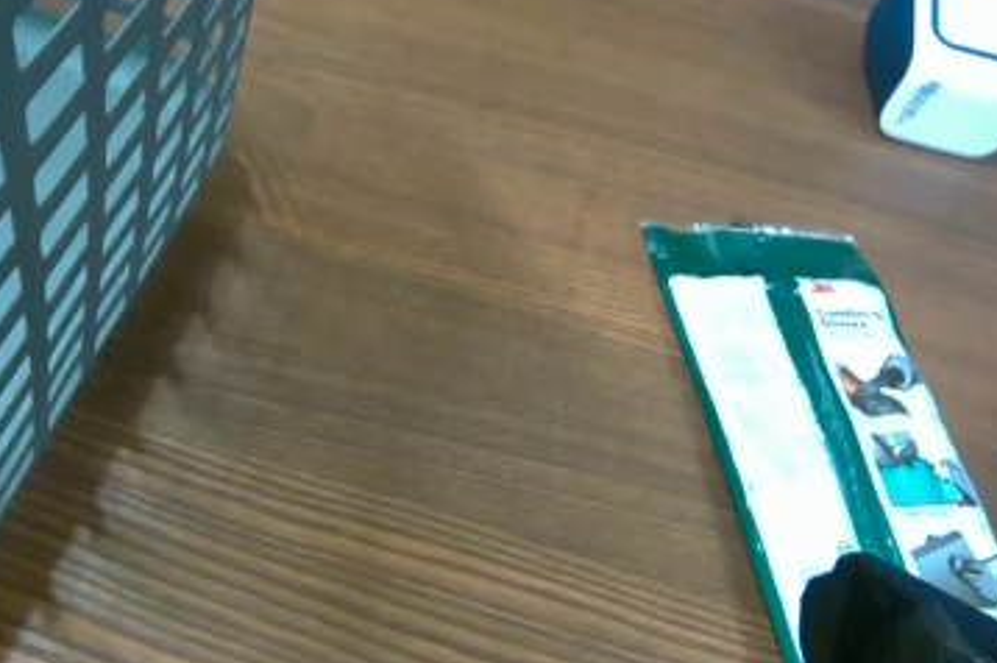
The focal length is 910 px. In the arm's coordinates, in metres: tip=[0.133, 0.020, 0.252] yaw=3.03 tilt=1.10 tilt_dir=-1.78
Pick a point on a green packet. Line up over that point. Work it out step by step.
Green packet: pixel (845, 472)
Going straight down, the gripper lands: below the picture
Offset right in the picture ≈ 0.266 m
Offset up in the picture ≈ 0.152 m
Picture right, in the arm's axes = (cos(yaw), sin(yaw)) = (cos(3.03), sin(3.03)) = (-0.994, 0.111)
Picture up, in the arm's axes = (-sin(yaw), cos(yaw)) = (-0.111, -0.994)
Move = offset right × picture right + offset up × picture up = 0.266 × (-0.994, 0.111) + 0.152 × (-0.111, -0.994) = (-0.281, -0.122) m
Goal = tip + move = (0.133, 0.020) + (-0.281, -0.122) = (-0.148, -0.102) m
Length of the move = √((-0.281)² + (-0.122)²) = 0.306 m
Lined up already (within 0.02 m)? 0.306 ≥ 0.02, so no
